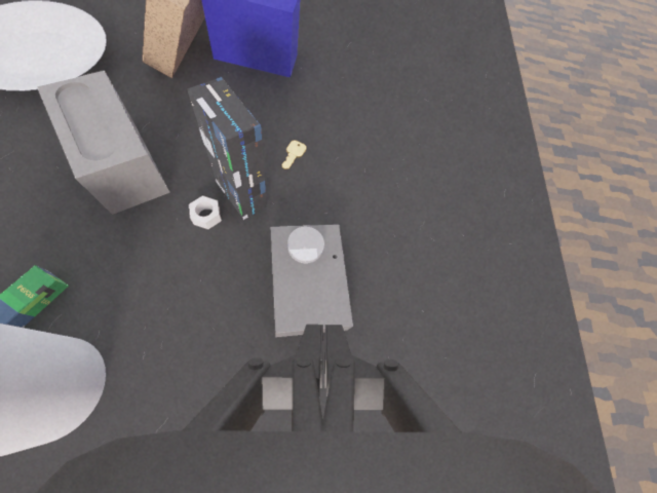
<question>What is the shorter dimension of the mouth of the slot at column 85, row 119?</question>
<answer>2.7 cm</answer>
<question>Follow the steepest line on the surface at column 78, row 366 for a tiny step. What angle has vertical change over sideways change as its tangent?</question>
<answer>90°</answer>
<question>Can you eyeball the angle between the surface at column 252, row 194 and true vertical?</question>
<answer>0°</answer>
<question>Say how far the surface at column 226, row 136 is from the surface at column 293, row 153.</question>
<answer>14.7 cm</answer>
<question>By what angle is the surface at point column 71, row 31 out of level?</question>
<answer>28°</answer>
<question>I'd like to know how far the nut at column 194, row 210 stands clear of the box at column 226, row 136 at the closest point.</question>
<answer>1.3 cm</answer>
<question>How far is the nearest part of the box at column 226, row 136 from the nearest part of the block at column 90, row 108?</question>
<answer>4.6 cm</answer>
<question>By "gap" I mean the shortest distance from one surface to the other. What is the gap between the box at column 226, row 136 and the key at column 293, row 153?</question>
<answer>4.2 cm</answer>
